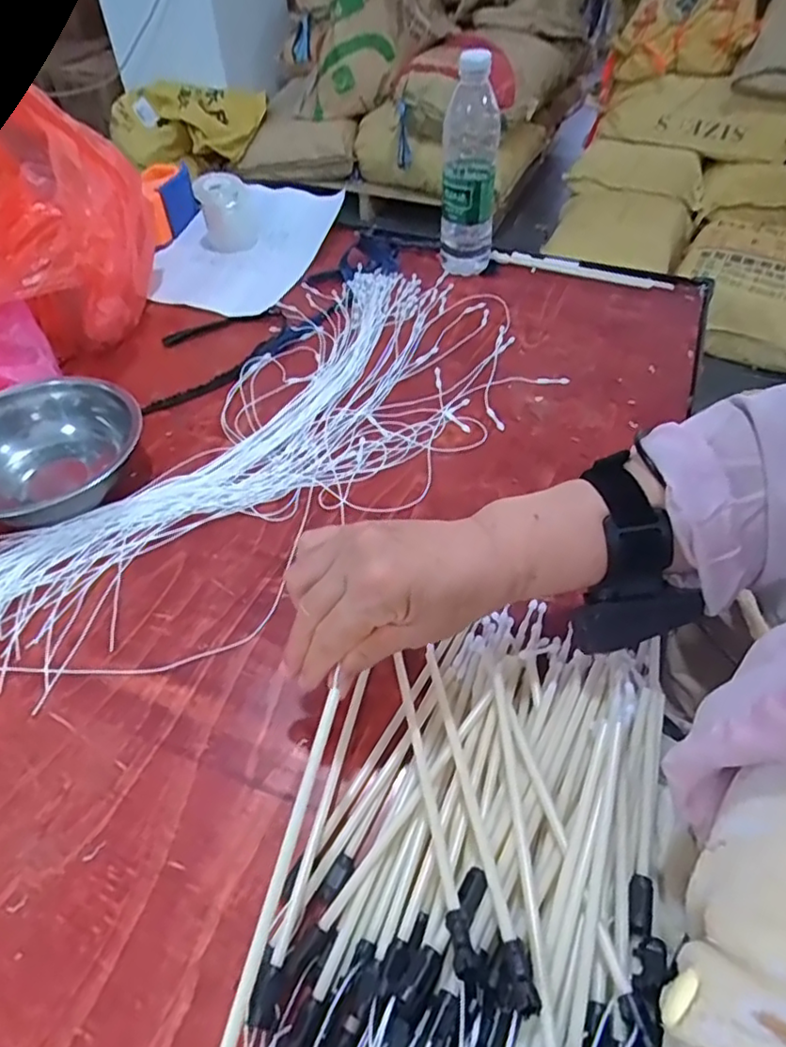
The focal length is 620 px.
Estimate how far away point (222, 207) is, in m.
0.773
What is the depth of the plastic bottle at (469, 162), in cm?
69.5
